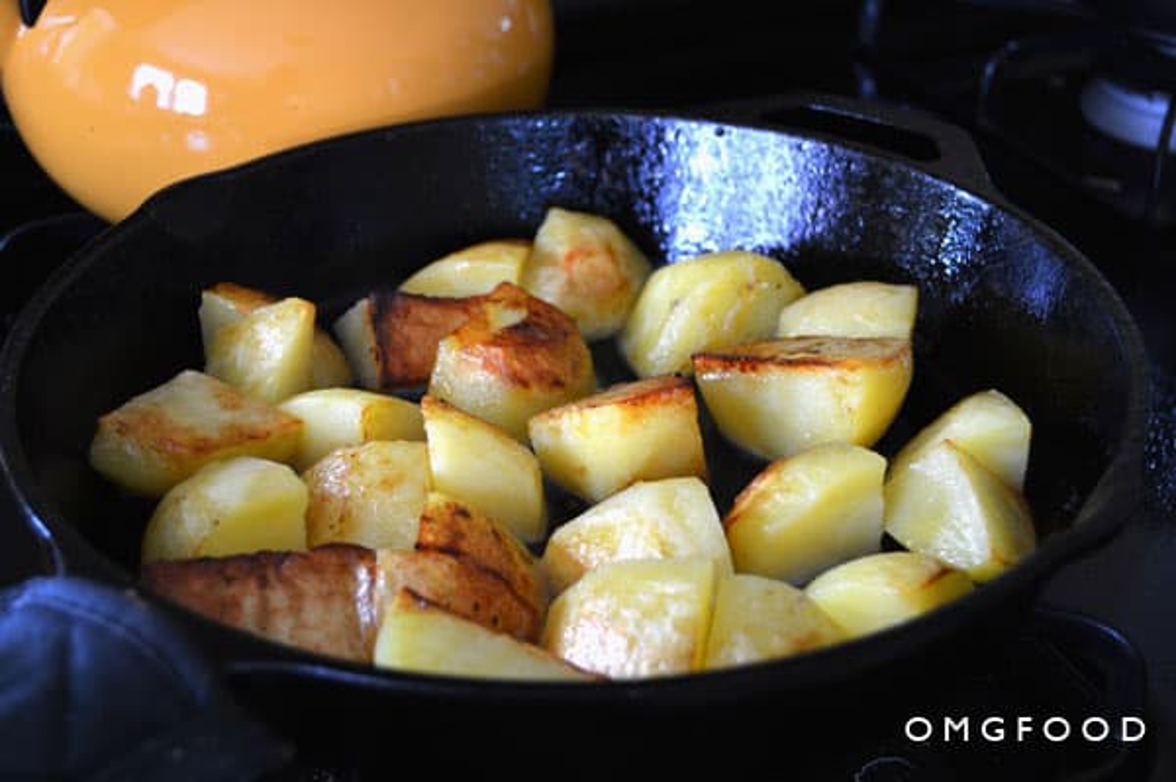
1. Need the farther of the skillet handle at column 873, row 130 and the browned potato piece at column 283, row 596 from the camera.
skillet handle
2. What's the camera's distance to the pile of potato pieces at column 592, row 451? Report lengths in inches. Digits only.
21.6
